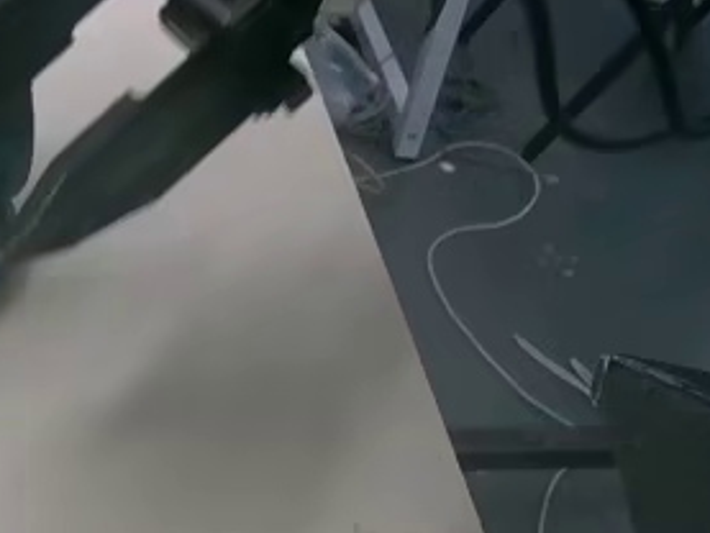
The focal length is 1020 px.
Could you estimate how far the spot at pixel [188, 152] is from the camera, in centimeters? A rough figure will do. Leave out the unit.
26
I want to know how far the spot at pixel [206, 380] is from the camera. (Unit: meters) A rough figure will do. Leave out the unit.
0.31
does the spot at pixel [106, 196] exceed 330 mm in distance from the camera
No.
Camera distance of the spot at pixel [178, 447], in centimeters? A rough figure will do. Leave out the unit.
28
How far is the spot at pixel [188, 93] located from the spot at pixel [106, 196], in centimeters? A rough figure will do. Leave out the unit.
3
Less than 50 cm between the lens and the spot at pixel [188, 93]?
Yes.
